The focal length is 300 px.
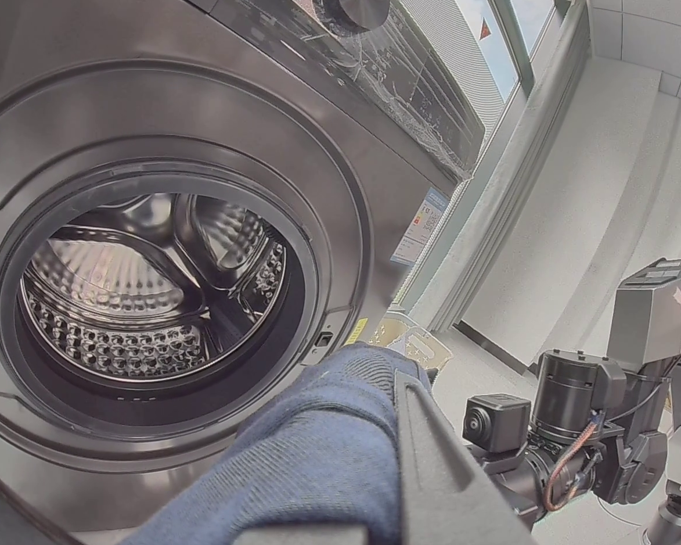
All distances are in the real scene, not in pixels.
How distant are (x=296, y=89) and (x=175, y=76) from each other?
0.289 ft

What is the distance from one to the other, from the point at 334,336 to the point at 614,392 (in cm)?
32.9

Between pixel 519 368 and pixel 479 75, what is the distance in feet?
7.010

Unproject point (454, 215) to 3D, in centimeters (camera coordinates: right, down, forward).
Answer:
(79.0, -38.1, 196.3)

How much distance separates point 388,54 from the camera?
0.219 metres

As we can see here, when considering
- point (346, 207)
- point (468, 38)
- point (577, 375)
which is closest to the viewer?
point (577, 375)

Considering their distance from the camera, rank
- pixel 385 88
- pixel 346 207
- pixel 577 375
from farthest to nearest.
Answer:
pixel 346 207, pixel 385 88, pixel 577 375

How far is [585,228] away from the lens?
1.814 metres

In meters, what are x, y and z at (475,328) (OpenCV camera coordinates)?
(1.085, 0.486, 2.327)

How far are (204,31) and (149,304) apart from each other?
1.705 feet

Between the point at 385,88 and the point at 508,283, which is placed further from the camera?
the point at 508,283

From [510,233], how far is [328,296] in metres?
2.263

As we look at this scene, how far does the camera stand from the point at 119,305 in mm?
486

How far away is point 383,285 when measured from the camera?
0.418 m

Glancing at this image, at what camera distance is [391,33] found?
0.211 m

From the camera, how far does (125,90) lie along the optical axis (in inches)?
5.71

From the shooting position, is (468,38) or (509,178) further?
(509,178)

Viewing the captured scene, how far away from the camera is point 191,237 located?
0.522 metres

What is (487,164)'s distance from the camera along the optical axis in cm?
181.0

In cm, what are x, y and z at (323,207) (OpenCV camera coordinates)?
(-1.7, -6.4, 29.2)

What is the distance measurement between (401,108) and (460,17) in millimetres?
1445

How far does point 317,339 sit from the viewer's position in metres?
0.403
